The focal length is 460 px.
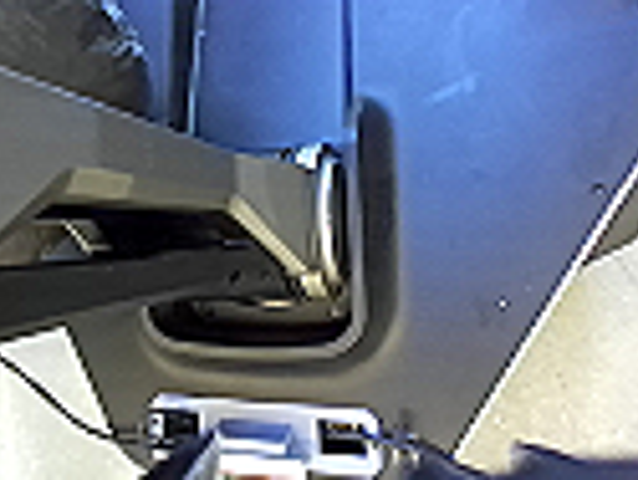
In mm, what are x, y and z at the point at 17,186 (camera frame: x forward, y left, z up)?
(118, 79, 14)

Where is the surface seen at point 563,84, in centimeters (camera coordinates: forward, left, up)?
(36.2, -18.7, 12.0)

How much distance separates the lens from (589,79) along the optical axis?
0.358 metres

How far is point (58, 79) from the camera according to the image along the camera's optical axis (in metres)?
0.309

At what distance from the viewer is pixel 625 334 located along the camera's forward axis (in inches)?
22.66

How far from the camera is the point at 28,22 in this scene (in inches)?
11.48

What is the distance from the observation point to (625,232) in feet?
1.215

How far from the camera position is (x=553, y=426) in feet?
1.977

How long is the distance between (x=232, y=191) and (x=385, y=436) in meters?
0.242

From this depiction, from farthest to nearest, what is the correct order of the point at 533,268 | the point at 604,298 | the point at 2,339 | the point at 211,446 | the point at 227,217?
the point at 604,298, the point at 533,268, the point at 227,217, the point at 2,339, the point at 211,446

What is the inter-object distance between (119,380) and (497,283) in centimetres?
35.7

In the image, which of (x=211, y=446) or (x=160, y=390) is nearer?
(x=211, y=446)

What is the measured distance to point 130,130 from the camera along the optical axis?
158 millimetres

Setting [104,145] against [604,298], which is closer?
[104,145]

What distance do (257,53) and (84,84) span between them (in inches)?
8.02

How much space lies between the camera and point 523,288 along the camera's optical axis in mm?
354

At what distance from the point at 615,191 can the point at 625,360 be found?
0.331 metres

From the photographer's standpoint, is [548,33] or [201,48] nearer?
[548,33]

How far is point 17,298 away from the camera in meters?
0.146

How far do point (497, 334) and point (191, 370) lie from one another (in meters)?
0.264

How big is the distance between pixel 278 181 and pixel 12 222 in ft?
0.550

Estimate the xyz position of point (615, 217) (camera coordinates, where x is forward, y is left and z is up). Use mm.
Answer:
(357, -222, 17)

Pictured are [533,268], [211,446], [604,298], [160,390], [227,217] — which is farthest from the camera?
[604,298]
